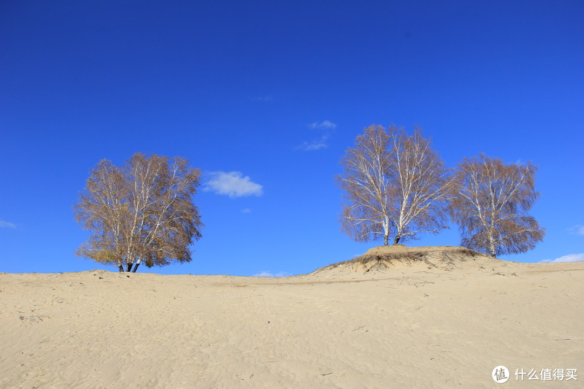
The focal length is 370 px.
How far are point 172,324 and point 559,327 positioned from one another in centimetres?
1026

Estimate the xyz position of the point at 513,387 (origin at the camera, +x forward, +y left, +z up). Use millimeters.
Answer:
(6547, -3933, -3415)

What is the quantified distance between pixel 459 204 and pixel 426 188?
9156 mm

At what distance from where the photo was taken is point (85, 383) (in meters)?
6.99

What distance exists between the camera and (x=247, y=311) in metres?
11.2

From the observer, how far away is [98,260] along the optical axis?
23000 millimetres

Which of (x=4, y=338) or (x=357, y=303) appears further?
(x=357, y=303)

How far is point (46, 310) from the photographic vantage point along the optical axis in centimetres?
1106

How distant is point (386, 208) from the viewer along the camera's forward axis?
21.6m

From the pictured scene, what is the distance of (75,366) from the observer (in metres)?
7.65

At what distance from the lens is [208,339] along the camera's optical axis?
29.6 ft

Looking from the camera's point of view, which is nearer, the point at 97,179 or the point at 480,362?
the point at 480,362

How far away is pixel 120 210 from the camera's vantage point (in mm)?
23797

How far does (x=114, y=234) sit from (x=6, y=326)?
47.1ft

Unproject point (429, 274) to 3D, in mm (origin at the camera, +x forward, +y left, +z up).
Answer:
(16312, -6051, -3545)

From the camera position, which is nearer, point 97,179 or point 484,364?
point 484,364

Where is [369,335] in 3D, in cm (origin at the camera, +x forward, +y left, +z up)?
(925, -193, -353)

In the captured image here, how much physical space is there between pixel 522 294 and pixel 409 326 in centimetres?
545

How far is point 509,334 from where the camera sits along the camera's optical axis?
30.4 feet

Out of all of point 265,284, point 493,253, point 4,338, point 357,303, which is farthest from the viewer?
point 493,253

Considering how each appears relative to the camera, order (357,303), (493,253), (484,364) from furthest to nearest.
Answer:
(493,253) → (357,303) → (484,364)

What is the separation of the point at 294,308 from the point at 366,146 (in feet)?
45.7

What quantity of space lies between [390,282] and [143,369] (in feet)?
33.2
